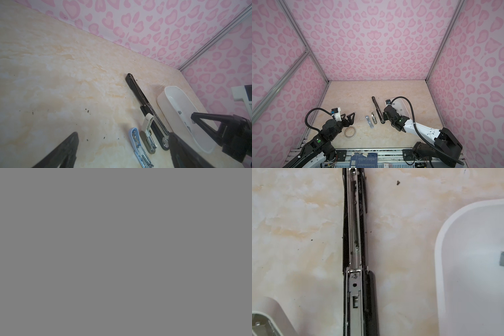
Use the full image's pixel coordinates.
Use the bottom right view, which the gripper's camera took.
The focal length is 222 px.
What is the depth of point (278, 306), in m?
0.18
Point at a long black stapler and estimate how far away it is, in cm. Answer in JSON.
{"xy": [355, 271], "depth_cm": 21.7}
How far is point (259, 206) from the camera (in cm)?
30.1
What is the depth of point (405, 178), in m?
0.30
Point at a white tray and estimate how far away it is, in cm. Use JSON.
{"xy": [439, 264], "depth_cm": 16.9}
